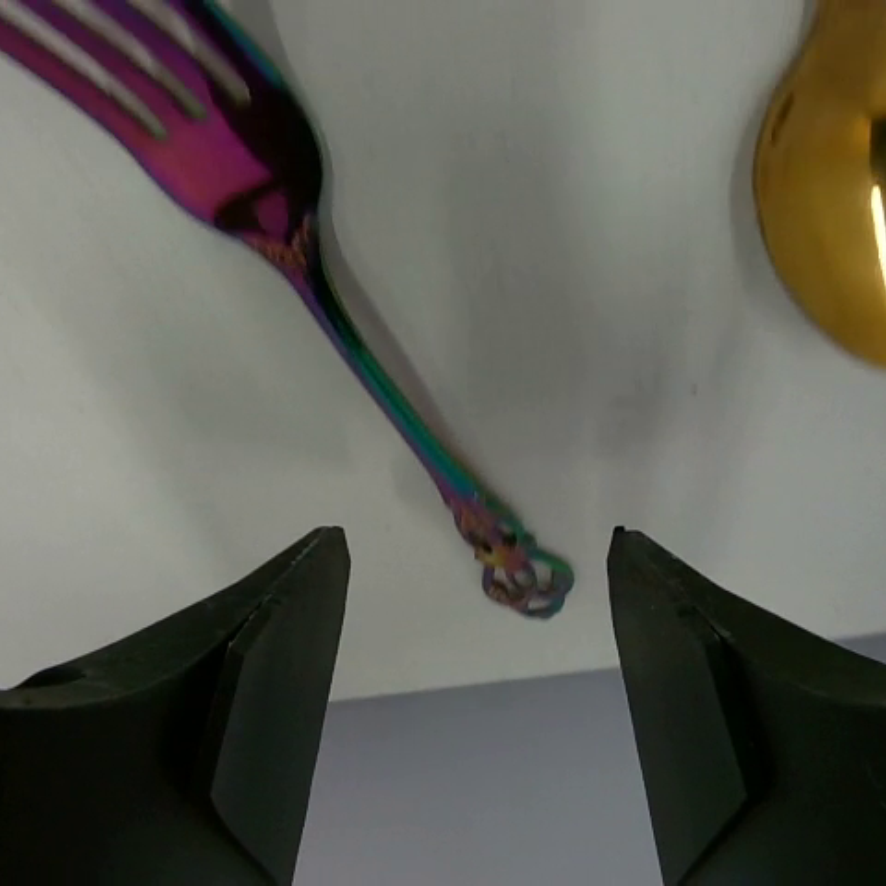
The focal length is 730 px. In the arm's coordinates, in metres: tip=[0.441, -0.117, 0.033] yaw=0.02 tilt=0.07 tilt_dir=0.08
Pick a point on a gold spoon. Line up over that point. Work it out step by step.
Gold spoon: at (883, 189)
Going straight down, the gripper lands at: (466, 445)
Offset right in the image: about 0.059 m
Offset up in the image: about 0.071 m
Image right, in the arm's axes = (cos(yaw), sin(yaw)) = (cos(0.02), sin(0.02)) = (1.000, 0.020)
Image up, in the arm's axes = (-sin(yaw), cos(yaw)) = (-0.020, 1.000)
Move = offset right * image right + offset up * image up = 0.059 * (1.000, 0.020) + 0.071 * (-0.020, 1.000) = (0.058, 0.072) m
Goal = tip + move = (0.441, -0.117) + (0.058, 0.072) = (0.499, -0.045) m
Distance to move = sqrt(0.058^2 + 0.072^2) = 0.092 m
Lined up already (within 0.02 m)? 0.092 >= 0.02, so no
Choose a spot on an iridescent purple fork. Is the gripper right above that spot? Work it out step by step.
Iridescent purple fork: at (167, 72)
Going straight down, the gripper lands at: (466, 445)
Offset right in the image: about -0.040 m
Offset up in the image: about 0.085 m
Image right, in the arm's axes = (cos(yaw), sin(yaw)) = (cos(0.02), sin(0.02)) = (1.000, 0.020)
Image up, in the arm's axes = (-sin(yaw), cos(yaw)) = (-0.020, 1.000)
Move = offset right * image right + offset up * image up = -0.040 * (1.000, 0.020) + 0.085 * (-0.020, 1.000) = (-0.042, 0.084) m
Goal = tip + move = (0.441, -0.117) + (-0.042, 0.084) = (0.399, -0.033) m
Distance to move = sqrt((-0.042)^2 + 0.084^2) = 0.094 m
Lined up (within 0.02 m)? 0.094 >= 0.02, so no
